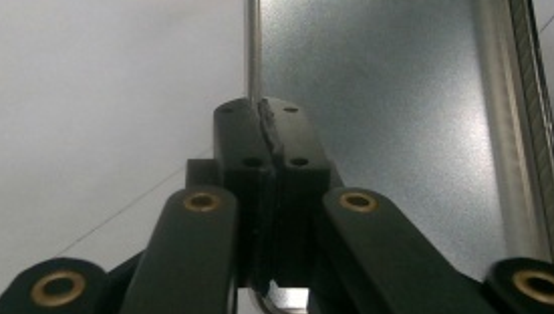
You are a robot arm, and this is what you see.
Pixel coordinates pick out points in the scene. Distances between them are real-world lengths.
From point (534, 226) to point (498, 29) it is 3 in.
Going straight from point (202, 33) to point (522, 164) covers 9 in.
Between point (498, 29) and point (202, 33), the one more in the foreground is point (498, 29).
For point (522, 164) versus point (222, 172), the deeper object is point (522, 164).
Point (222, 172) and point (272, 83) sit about 3 in from each other.
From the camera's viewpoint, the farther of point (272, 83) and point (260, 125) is point (272, 83).
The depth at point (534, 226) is 6 in.
